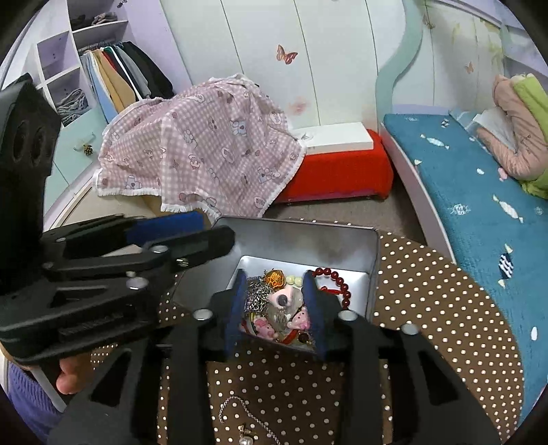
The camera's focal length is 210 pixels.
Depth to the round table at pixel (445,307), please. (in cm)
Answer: About 13.6 cm
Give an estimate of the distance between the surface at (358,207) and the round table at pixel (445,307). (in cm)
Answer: About 112.6 cm
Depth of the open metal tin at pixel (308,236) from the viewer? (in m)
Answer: About 0.174 m
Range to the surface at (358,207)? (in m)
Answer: About 1.194 m
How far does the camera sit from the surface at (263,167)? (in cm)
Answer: About 105.5 cm
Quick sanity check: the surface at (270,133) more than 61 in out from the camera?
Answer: Nope
